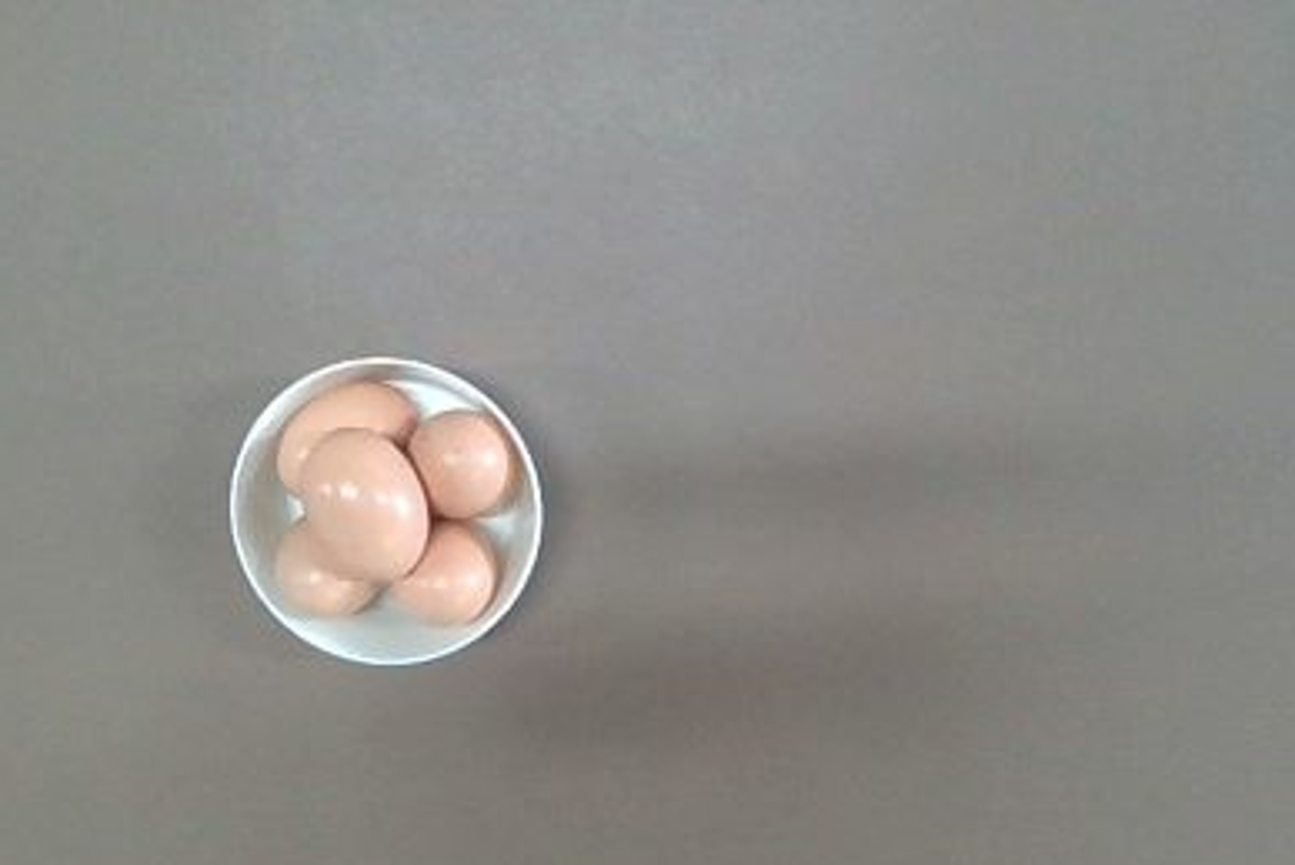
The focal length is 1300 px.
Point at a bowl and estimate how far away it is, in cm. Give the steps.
Location: (378, 632)
Edges: (231, 510), (542, 510)
Span in the image = 542 - 231 = 311 px
Actual span ≈ 12.2 cm
Distance = focal length * actual span / span in the image = 1300 * 12.2 / 311 = 51.0 cm
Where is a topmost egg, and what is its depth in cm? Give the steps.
Location: (362, 405)
Edges: (277, 458), (404, 397)
Span in the image = sqrt((404 - 277)^2 + (458 - 397)^2) = 141 px
Actual span ≈ 5.4 cm
Distance = focal length * actual span / span in the image = 1300 * 5.4 / 141 = 49.8 cm
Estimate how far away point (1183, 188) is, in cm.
51.8
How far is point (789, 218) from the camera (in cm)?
52.1
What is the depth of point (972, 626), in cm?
55.0
